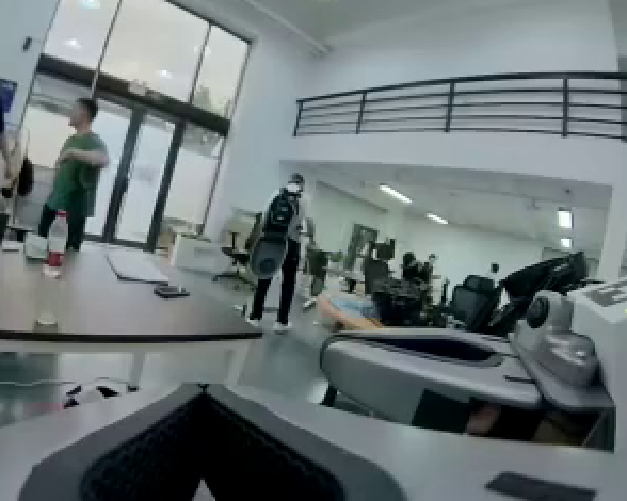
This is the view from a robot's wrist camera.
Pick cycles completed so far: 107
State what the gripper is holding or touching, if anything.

Nothing that can be seen.

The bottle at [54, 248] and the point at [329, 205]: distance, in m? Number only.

6.08

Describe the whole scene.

This is a bright, high-ceilinged indoor workspace with tall glass doors on the left and a railed balcony above. A table with a few items stands in the left foreground, and grey equipment fills the right foreground. A few people are standing around, and office chairs and more equipment are visible further back under ceiling lights.

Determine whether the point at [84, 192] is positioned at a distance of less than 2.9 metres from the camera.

yes

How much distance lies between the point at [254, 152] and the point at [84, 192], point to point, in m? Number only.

4.36

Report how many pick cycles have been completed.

107 pick cycles have been completed so far.

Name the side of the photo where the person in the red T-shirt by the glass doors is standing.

Left side, but the T-shirt is green.

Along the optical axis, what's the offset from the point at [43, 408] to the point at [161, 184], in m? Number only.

3.75

